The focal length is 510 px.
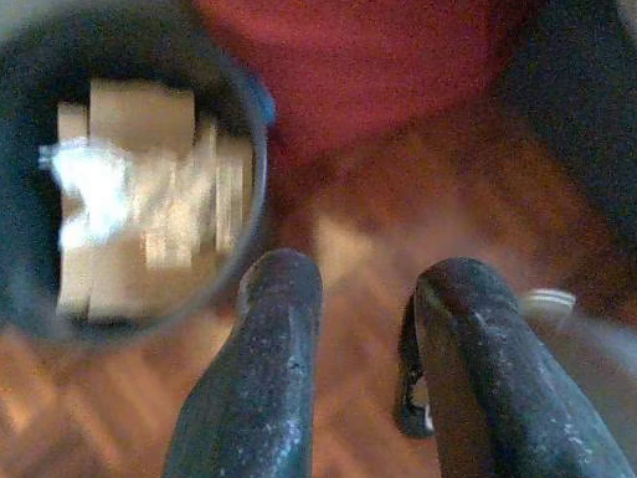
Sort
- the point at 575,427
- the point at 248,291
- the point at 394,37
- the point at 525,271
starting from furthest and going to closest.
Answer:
the point at 525,271 → the point at 394,37 → the point at 248,291 → the point at 575,427

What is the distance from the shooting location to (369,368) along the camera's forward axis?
62.5 cm

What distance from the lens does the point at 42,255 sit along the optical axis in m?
0.52

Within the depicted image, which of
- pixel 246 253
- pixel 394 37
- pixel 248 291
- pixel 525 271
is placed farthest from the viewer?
pixel 525 271

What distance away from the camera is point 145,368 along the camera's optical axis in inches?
25.50

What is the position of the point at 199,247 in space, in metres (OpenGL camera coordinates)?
(-0.126, -0.010, -0.525)

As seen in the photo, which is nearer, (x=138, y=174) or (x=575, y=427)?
(x=575, y=427)

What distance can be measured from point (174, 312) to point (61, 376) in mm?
373

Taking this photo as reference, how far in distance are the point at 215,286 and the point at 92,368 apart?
372 mm

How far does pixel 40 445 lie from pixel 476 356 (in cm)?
73.9

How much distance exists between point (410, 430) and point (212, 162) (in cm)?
39.5

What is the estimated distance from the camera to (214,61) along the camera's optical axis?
473mm

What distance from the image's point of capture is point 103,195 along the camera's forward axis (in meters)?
0.51

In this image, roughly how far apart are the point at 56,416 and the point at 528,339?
724 millimetres

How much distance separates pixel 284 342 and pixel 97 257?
50.4cm

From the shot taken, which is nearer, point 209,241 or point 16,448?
point 209,241

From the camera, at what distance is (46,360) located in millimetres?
661

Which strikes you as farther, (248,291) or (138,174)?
(138,174)

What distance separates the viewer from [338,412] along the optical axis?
61.9 centimetres

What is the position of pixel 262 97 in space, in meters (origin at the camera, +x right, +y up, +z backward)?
(-0.055, 0.138, -0.493)

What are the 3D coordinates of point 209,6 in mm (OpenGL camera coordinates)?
(-92, 195, -423)

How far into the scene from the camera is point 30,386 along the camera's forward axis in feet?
2.16

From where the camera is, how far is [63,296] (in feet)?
1.61
